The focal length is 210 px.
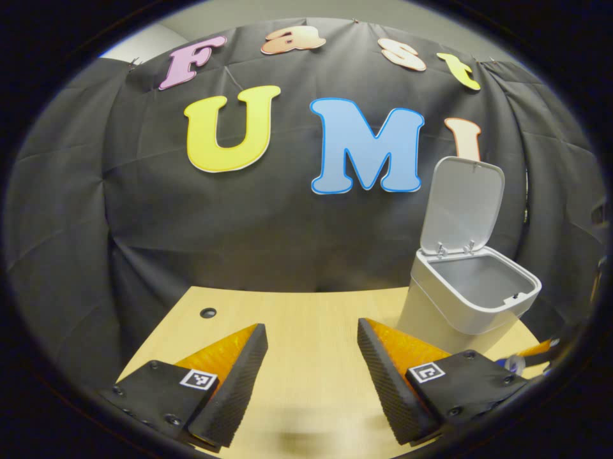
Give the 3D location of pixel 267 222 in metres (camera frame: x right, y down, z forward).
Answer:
(-0.112, -0.022, 0.574)

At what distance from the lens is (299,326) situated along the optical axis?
48.8cm

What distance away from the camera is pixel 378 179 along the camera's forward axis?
0.520m

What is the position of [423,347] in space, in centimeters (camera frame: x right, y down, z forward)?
(6.7, 7.5, 8.3)

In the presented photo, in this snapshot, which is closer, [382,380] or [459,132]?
[382,380]

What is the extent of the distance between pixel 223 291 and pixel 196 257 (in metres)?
0.166

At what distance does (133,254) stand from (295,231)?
0.696 m

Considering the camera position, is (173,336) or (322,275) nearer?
(173,336)

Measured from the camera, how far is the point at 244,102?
0.472m

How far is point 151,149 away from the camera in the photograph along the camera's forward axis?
19.50 inches

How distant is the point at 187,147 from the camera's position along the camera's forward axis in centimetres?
49.7

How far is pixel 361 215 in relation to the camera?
56.0 centimetres

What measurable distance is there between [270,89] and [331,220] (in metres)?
0.486

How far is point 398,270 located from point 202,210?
659 millimetres

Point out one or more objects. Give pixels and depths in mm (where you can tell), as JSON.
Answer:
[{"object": "bin", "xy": [469, 297]}, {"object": "desktop", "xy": [299, 319], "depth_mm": 519}]

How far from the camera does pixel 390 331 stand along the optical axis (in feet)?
0.345

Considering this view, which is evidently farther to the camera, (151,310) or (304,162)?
(151,310)

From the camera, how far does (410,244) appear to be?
1.903 feet
